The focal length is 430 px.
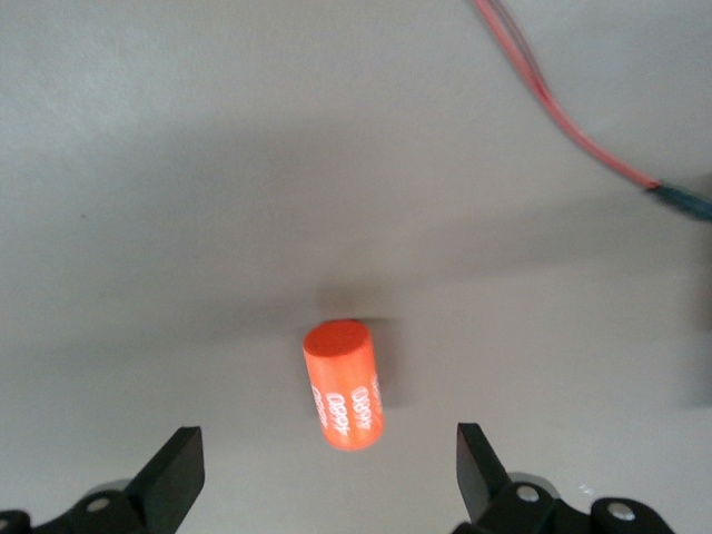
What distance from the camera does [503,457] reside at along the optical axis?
361 millimetres

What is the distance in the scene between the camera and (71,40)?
23.5cm

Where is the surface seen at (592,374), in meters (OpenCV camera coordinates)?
(0.173, 0.076, 0.319)

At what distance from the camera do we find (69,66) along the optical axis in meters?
0.241

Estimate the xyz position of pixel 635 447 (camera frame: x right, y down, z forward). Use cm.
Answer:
(22.6, 14.4, 35.0)

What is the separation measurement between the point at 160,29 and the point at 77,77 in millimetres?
59

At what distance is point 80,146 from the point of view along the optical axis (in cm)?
26.1

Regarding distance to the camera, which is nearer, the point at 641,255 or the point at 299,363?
the point at 641,255

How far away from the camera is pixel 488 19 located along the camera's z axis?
223 mm

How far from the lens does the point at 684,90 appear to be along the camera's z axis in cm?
23.3

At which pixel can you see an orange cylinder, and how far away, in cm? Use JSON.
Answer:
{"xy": [342, 384], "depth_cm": 28.0}

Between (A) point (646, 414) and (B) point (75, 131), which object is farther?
(A) point (646, 414)

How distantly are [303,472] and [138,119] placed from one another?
306 mm

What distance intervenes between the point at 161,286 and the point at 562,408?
0.314m

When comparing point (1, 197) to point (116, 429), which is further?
point (116, 429)

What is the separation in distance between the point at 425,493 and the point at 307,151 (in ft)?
1.024

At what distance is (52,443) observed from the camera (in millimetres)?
376

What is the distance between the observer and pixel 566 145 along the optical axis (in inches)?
9.78
